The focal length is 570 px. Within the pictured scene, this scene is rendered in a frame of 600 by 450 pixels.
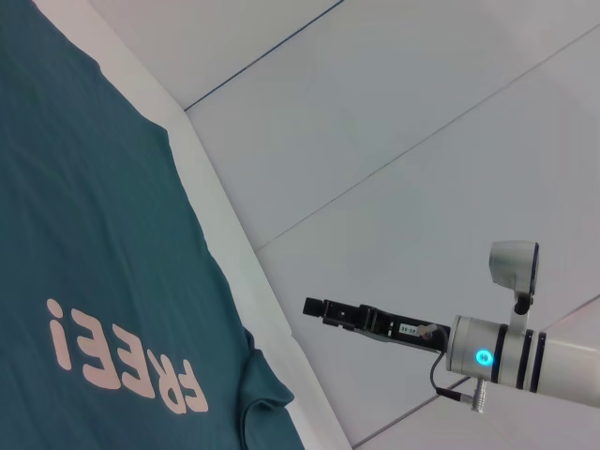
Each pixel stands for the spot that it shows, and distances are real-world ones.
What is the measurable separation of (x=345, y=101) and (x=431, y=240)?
1.060 ft

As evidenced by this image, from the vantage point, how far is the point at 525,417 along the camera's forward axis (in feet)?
2.562

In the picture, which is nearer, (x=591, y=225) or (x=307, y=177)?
(x=591, y=225)

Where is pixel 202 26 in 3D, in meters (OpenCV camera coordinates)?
(-0.170, -0.375, 1.063)

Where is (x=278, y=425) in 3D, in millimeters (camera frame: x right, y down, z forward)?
(-15, 190, 556)

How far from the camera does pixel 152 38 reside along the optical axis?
1.036 metres

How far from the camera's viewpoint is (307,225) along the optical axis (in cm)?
101.1

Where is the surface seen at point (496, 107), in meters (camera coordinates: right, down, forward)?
(0.338, -0.204, 0.962)

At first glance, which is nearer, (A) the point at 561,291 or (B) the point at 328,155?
(A) the point at 561,291

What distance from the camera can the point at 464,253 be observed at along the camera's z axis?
89.5 cm

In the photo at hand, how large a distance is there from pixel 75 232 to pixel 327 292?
582mm

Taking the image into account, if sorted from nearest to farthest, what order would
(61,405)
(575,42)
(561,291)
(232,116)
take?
1. (61,405)
2. (561,291)
3. (575,42)
4. (232,116)

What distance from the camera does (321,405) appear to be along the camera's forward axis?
82.2cm

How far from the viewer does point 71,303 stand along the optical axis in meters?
0.361

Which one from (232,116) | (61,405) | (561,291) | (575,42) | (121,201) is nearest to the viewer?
(61,405)

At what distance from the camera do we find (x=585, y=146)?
886 mm

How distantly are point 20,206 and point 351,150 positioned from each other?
0.729 m

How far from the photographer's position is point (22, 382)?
274 millimetres

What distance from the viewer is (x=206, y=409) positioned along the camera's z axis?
45.6cm

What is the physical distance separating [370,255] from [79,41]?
0.536m

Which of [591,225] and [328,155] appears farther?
[328,155]

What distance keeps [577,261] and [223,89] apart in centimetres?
73.3

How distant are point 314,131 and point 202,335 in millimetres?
618
